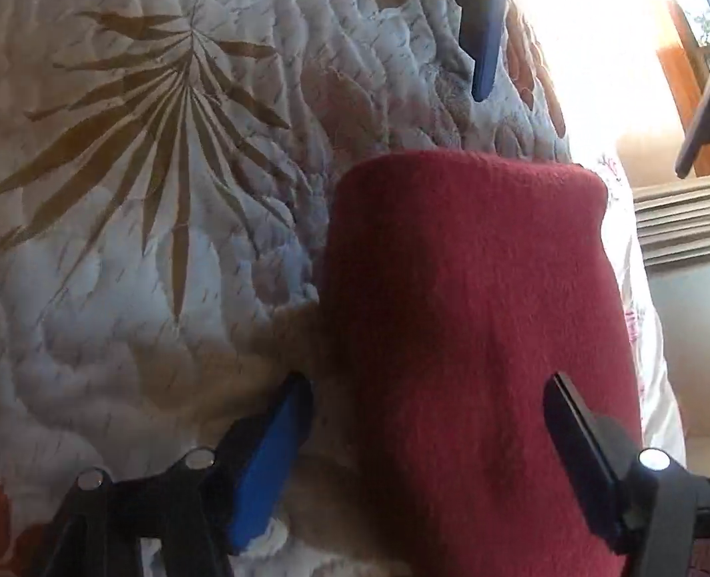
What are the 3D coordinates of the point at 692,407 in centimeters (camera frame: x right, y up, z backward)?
(163.8, -62.3, -145.8)

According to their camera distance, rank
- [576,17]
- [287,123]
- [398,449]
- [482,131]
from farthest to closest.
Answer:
[576,17]
[482,131]
[287,123]
[398,449]

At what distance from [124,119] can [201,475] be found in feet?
0.341

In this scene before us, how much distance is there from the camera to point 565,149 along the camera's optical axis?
9.62 inches

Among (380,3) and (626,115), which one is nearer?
(380,3)

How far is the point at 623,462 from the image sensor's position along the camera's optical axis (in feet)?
0.227

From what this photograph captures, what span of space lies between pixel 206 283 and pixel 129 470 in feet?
0.201

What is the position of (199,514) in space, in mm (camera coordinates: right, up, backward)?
(-31, -42, -65)

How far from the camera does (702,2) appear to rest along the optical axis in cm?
99.8

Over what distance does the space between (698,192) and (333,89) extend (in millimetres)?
1694

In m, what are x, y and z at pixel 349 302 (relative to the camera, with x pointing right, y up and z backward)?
(-0.002, -0.004, -0.132)

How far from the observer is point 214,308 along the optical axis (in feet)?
0.393

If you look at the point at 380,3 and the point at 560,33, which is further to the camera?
the point at 560,33

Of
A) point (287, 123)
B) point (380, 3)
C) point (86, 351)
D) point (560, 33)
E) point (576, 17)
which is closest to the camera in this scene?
point (86, 351)

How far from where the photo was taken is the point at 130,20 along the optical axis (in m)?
0.104

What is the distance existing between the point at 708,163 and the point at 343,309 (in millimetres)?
1859

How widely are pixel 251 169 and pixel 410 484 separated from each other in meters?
0.113

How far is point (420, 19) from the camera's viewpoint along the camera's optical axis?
0.172 m

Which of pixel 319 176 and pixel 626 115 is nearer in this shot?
pixel 319 176

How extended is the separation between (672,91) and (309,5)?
1866mm

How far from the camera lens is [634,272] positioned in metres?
0.885

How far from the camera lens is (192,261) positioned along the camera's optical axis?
0.117 m

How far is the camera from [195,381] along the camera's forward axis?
0.115 meters
